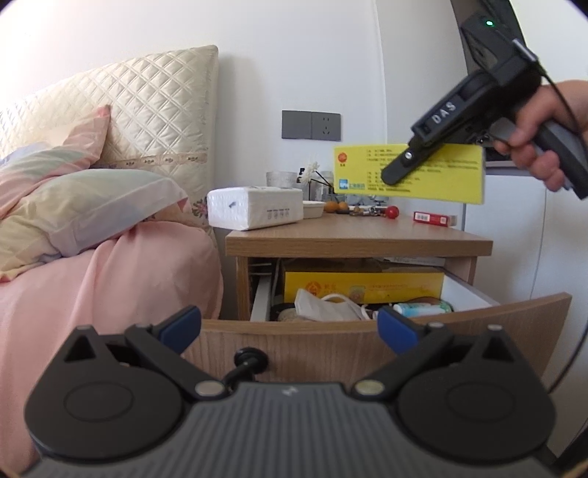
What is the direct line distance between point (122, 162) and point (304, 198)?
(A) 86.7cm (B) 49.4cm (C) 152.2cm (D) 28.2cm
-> B
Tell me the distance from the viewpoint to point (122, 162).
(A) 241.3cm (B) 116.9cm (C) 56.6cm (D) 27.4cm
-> C
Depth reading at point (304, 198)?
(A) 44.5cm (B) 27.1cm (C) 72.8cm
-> C
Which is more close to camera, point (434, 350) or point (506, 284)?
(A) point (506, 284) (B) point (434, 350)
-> B
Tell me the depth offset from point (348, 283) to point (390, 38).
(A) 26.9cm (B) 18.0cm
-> A
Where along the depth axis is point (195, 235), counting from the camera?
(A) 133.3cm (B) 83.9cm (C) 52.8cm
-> C
